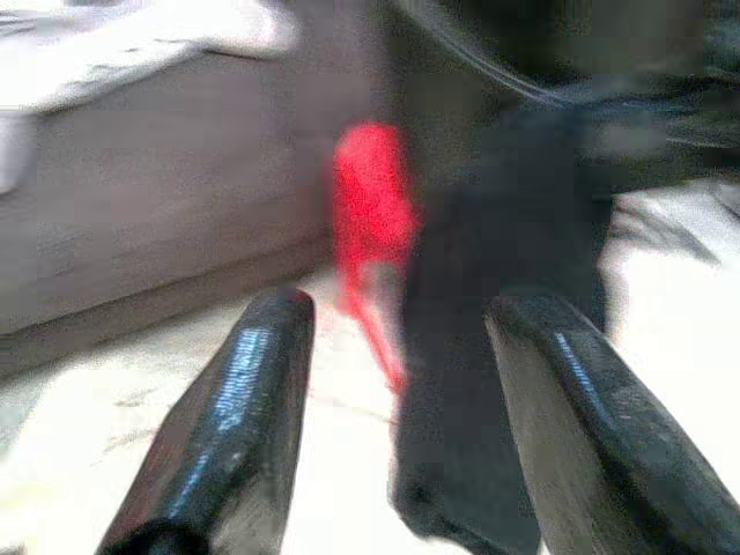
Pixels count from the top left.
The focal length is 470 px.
how far away is pixel (x=319, y=470) from the camera in this shot
about 761 millimetres
how far away is pixel (x=52, y=49) from the camera in this shot
about 561 millimetres
how far away is pixel (x=710, y=356) from the camera in this shot
about 828 millimetres
how far away is pixel (x=9, y=128) from the camera in this shot
about 574 millimetres
how far away is pixel (x=221, y=384) from the camera in this shot
about 62 millimetres
how far away is pixel (x=380, y=526) from the camera in this shot
about 711 millimetres
how far away is pixel (x=52, y=49) from pixel (x=9, y=128)
about 112 millimetres
